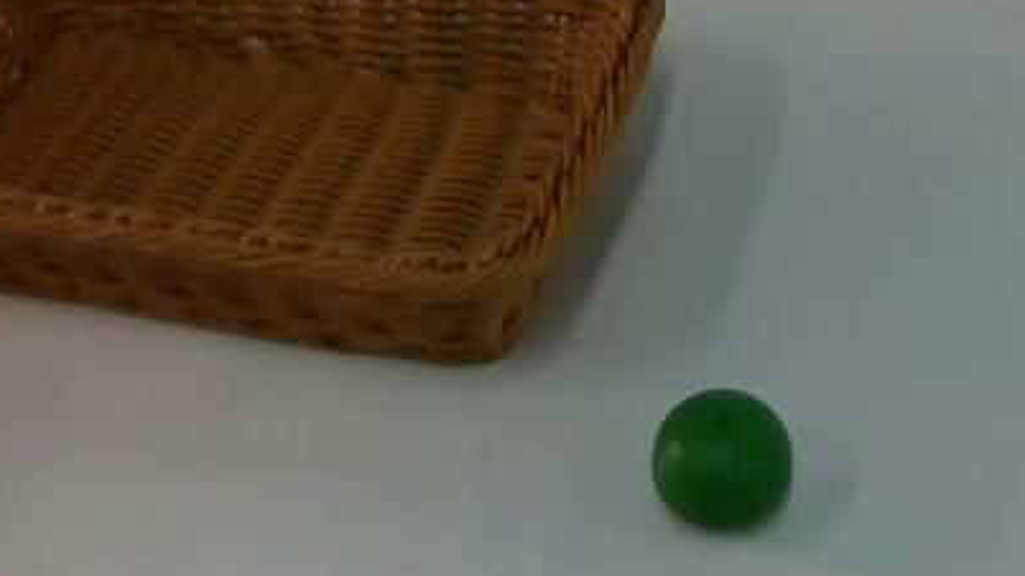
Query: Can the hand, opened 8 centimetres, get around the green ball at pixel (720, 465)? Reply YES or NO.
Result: YES
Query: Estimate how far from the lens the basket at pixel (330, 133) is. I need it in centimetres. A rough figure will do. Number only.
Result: 60
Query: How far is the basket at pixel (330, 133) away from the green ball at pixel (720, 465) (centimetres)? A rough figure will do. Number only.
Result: 24
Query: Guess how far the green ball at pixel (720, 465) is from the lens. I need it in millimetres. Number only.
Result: 455
